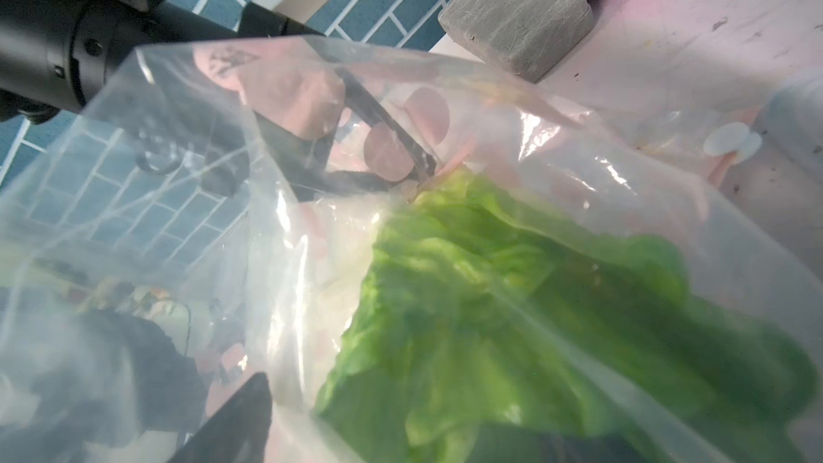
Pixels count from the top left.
The lateral move that lines the hand up with the grey block seen at (517, 23) is 9.8 centimetres right.
The estimated depth of the grey block seen at (517, 23) from the camera is 25.6 centimetres.
In the eye-in-hand camera, the up/down gap between the gripper's aim and the grey block seen at (517, 23) is 9.4 centimetres up.
